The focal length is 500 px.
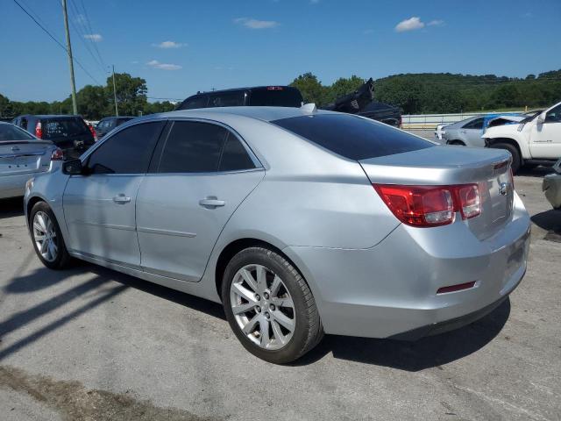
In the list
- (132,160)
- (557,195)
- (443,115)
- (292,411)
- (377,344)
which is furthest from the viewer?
(443,115)

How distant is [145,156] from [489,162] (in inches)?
102

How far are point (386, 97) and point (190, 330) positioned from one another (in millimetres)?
75113

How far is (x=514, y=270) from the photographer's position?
308 centimetres

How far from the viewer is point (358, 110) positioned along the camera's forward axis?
12.8 meters

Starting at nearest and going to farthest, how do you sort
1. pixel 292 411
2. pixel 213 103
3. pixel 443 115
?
pixel 292 411, pixel 213 103, pixel 443 115

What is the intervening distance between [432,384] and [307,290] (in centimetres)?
91

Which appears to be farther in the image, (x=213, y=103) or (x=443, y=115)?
(x=443, y=115)

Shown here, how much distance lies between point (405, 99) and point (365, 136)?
74.1 metres

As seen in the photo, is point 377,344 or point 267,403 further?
point 377,344

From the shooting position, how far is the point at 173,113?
4035 millimetres

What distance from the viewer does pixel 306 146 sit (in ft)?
10.1

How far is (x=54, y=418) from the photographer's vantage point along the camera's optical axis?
269 centimetres

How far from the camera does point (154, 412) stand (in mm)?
2719

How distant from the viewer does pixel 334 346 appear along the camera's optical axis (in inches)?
135

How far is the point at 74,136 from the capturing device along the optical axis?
12812 mm

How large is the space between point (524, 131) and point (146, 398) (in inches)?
408

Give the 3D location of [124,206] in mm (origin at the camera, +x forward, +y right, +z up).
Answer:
(4023, -1265, 32)

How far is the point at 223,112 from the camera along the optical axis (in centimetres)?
371

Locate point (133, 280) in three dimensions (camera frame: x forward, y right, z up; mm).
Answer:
(4930, -1455, -691)

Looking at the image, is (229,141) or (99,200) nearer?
(229,141)

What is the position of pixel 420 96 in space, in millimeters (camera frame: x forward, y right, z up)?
(73375, 20622, 16872)

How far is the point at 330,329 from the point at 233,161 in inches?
50.6
